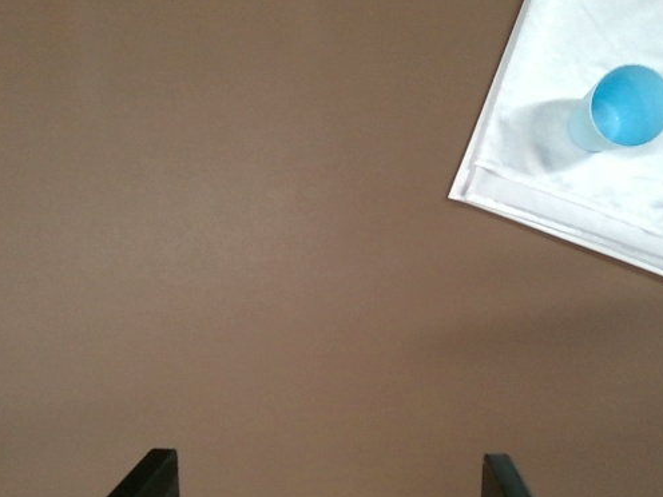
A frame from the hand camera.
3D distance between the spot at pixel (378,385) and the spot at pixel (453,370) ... 9 cm
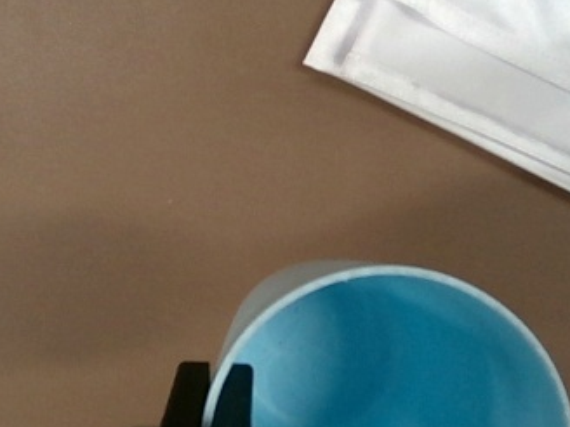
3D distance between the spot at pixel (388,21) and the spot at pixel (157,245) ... 15 cm
